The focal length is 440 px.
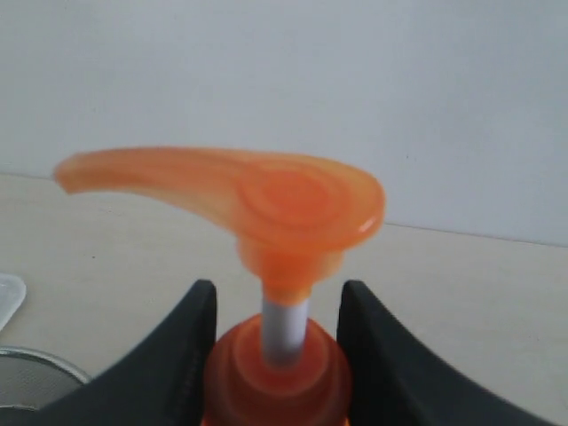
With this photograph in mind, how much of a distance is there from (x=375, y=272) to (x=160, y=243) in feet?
0.847

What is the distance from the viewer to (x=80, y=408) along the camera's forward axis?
6.4cm

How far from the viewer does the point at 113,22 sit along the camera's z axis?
471 millimetres

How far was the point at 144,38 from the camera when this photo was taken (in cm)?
47.5

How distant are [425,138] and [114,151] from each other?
379 mm

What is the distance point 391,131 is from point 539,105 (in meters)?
0.149

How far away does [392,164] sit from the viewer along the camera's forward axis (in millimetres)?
525

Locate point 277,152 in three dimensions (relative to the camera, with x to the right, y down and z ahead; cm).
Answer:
(-0.7, -5.2, 52.8)

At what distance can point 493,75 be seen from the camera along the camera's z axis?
446 millimetres

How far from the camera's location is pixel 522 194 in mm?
527

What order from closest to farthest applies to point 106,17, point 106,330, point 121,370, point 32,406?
point 121,370
point 32,406
point 106,330
point 106,17

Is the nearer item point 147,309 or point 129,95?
point 147,309

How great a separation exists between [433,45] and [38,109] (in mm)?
468

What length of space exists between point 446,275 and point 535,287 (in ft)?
0.316

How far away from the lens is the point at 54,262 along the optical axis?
0.491 m

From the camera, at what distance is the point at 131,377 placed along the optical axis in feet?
0.234

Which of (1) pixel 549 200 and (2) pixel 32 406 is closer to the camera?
(2) pixel 32 406

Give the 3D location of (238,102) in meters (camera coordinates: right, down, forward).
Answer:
(-0.052, -0.106, 0.504)

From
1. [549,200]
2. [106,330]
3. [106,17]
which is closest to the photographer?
[106,330]

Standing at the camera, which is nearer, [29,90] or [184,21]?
[184,21]

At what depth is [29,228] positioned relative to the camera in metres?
0.536

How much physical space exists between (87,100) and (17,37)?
0.315 feet

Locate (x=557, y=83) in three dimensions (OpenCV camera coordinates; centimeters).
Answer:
(27.5, -11.1, 44.3)
